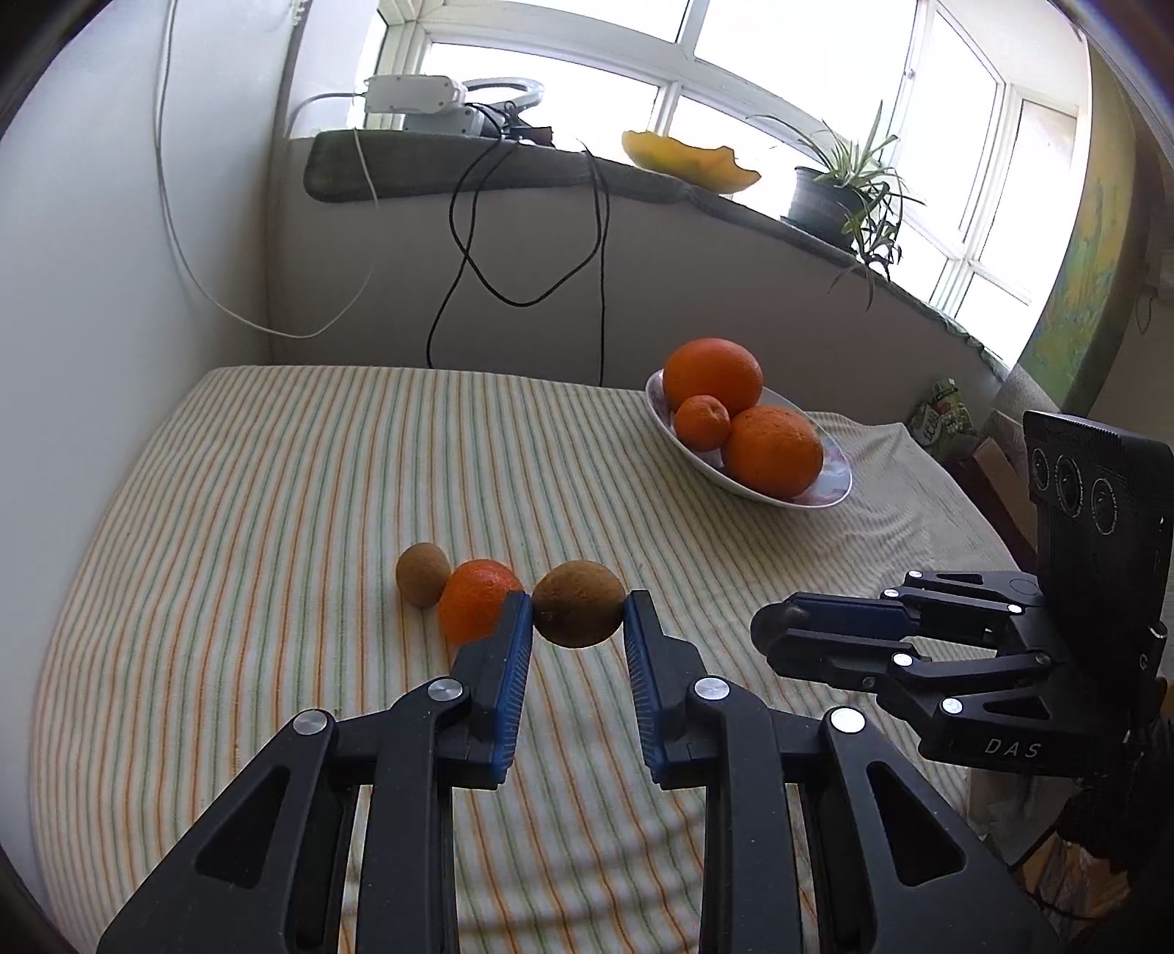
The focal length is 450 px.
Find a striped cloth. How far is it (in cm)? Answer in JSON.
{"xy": [294, 478], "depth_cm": 22.0}
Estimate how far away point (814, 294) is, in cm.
56.3
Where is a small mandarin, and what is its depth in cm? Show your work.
Location: (701, 423)
Edge pixels: (681, 402), (724, 445)
Size in the image = √((724 − 681)² + (445 − 402)²) = 61 px
Real size ≈ 3.9 cm
Depth = focal length × real size / size in the image = 450 × 3.9 / 61 = 28.8 cm
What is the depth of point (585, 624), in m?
0.116
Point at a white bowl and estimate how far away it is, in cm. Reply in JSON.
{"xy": [822, 496], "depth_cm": 28.8}
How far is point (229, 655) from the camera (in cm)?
13.7
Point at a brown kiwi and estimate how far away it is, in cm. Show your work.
Location: (578, 602)
Edge pixels: (533, 604), (624, 604)
Size in the image = 624 − 533 = 91 px
Real size ≈ 2.5 cm
Depth = focal length × real size / size in the image = 450 × 2.5 / 91 = 12.4 cm
